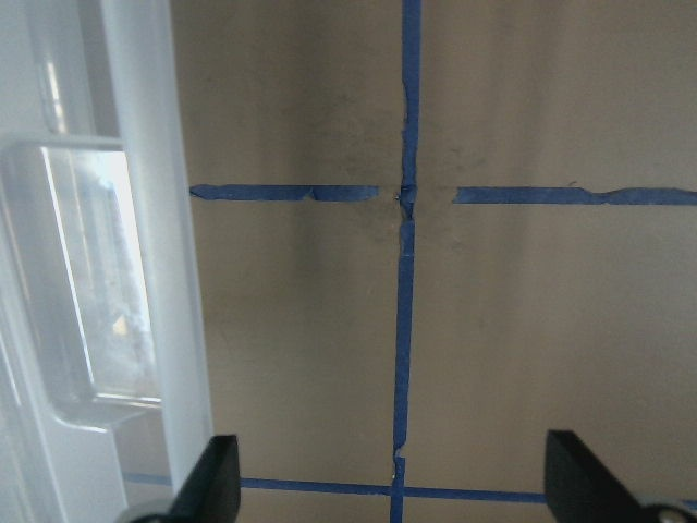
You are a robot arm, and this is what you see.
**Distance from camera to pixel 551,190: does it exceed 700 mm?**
No.

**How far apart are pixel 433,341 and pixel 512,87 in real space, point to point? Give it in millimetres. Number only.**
166

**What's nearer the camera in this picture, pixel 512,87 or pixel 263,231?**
pixel 512,87

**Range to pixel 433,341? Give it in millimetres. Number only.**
339

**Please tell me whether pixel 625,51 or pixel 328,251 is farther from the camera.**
pixel 328,251

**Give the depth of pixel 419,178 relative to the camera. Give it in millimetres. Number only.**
298

